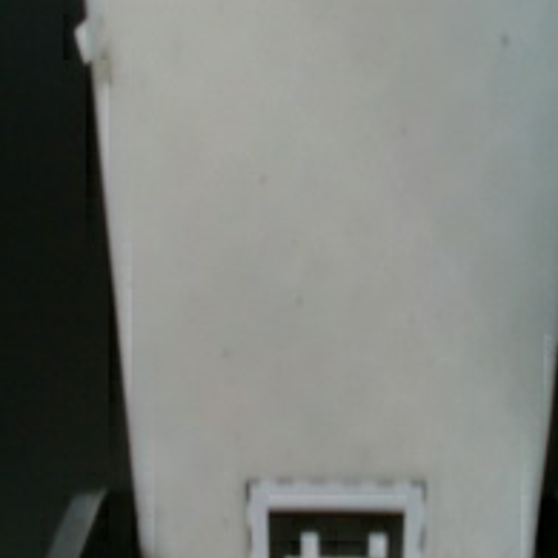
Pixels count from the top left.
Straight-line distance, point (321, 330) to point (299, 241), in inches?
around 0.3in
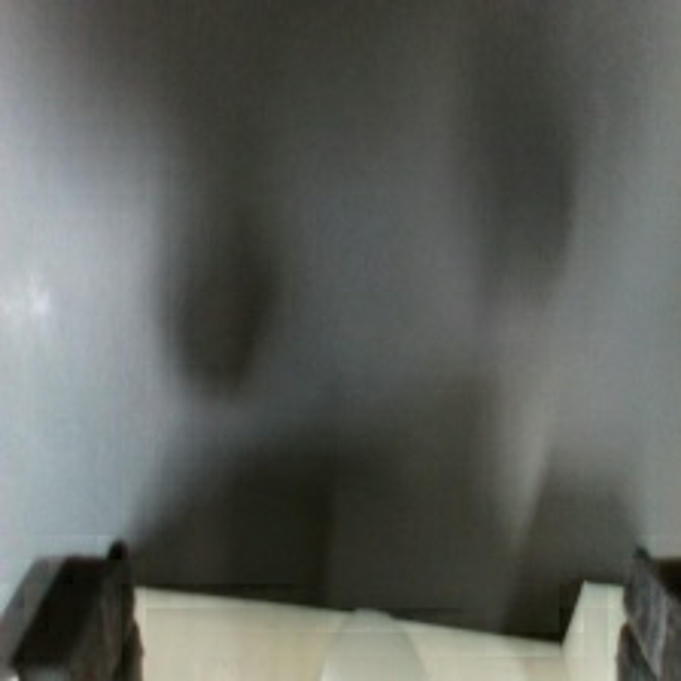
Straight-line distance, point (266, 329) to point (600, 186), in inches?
around 2.6in
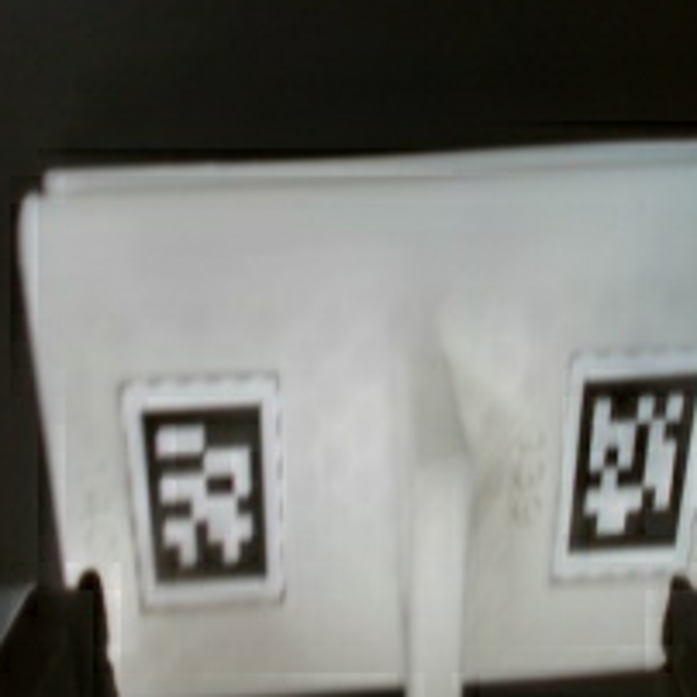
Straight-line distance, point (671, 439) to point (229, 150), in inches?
around 3.2in
